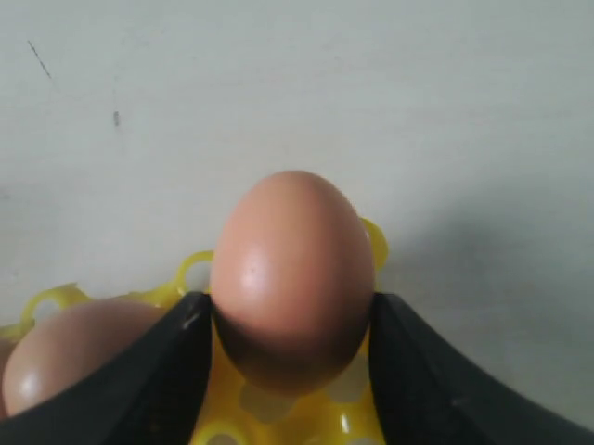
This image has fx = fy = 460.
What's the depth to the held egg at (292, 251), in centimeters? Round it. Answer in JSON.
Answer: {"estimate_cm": 10}
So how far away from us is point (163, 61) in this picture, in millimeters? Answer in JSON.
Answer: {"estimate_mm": 218}
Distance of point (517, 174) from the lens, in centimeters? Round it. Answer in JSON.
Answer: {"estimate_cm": 18}
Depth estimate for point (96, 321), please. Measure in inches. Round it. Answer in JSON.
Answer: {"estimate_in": 5}
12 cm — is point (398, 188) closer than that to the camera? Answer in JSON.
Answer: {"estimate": false}
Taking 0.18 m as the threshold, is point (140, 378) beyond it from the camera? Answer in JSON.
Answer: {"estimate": false}
